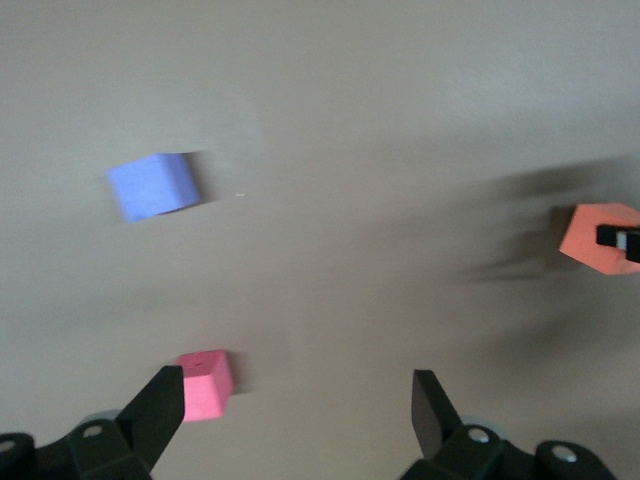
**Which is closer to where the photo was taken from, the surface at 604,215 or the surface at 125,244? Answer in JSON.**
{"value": "surface at 604,215"}

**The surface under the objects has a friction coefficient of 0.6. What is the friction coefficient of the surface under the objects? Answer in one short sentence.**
The surface's friction coefficient is 0.6.

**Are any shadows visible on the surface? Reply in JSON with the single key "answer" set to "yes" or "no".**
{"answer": "yes"}

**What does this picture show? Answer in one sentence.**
Blue, pink and orange blocks are seen on a plain grey surface, with black gripper fingers at the bottom edge and a dark part in front of the orange block at the right.

